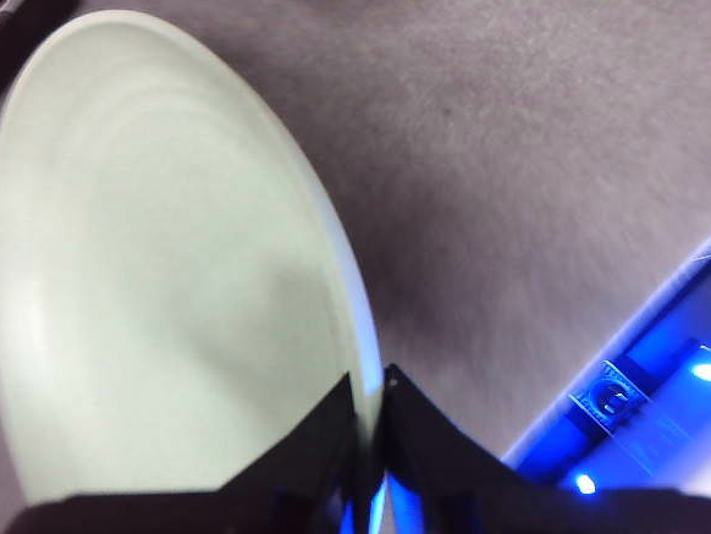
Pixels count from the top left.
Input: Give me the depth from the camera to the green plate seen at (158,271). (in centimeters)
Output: 19.8 centimeters
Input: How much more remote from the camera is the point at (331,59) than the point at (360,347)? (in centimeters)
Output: 11.8 centimeters
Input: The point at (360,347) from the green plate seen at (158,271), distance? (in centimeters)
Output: 11.3 centimeters
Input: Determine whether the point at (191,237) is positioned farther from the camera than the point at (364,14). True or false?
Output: False
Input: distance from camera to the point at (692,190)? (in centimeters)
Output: 18.4 centimeters
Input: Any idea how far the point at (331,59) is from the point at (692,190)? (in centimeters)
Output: 14.3 centimeters
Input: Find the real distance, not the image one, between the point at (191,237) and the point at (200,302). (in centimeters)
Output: 2.2 centimeters
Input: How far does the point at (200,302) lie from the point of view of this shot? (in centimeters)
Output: 18.8 centimeters
